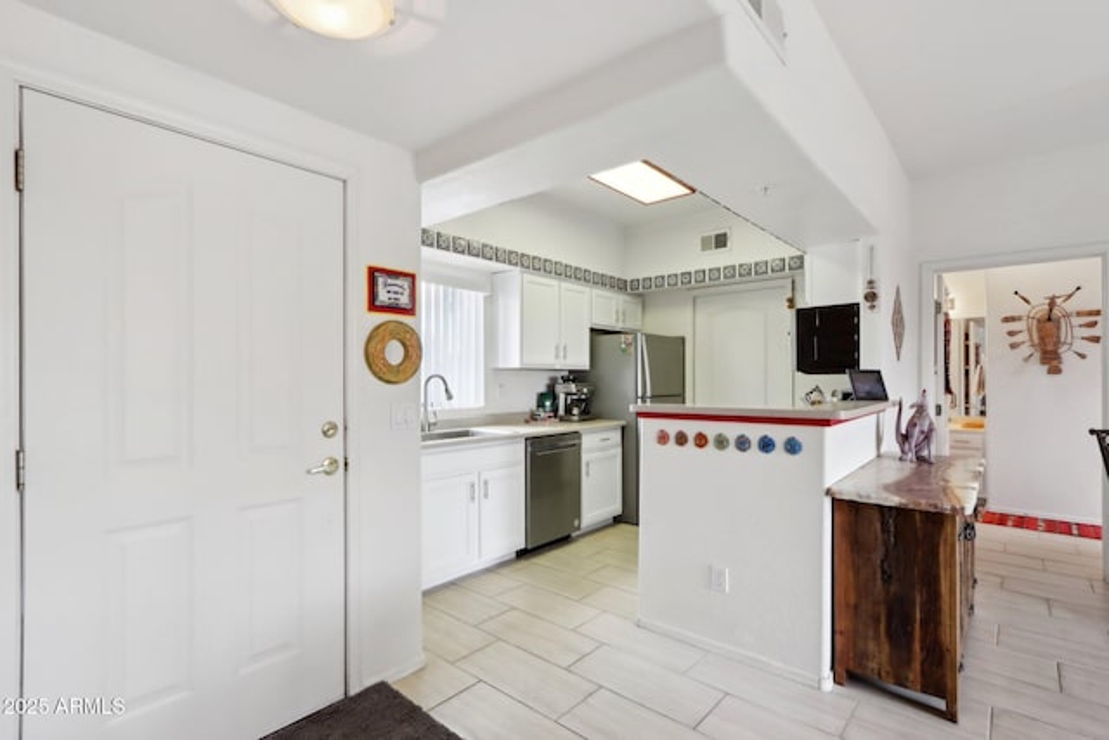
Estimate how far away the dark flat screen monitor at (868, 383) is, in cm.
312.3
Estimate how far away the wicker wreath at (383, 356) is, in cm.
227.0
